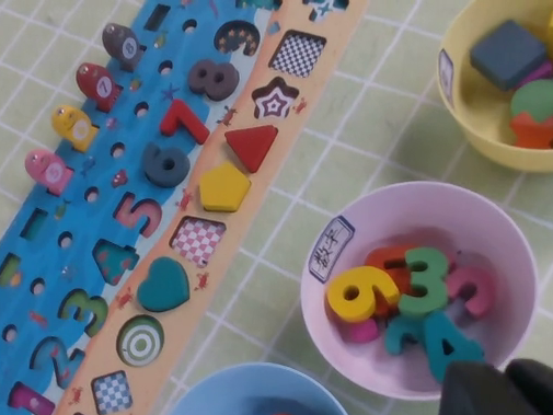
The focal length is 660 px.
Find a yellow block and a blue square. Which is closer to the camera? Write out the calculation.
Yellow block: pixel (226, 185), depth ≈ 44.9 cm
Blue square: pixel (510, 52), depth ≈ 39.6 cm
Compare the depths: 39.6 < 44.9
Closer: blue square
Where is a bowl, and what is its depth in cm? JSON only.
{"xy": [439, 216], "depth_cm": 37.5}
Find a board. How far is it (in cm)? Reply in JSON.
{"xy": [60, 349], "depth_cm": 46.2}
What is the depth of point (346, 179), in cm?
43.1
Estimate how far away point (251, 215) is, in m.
0.444
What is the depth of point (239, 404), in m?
0.391
